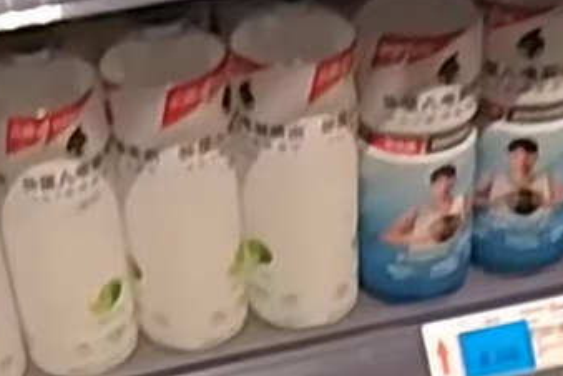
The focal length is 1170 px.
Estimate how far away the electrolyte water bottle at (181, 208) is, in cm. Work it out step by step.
Opposite edges: (161, 26), (189, 351)
Real size ≈ 17.7 cm
Size in the image = √((189 - 161)² + (351 - 26)²) = 326 px
Depth = focal length × real size / size in the image = 1170 × 17.7 / 326 = 63.5 cm
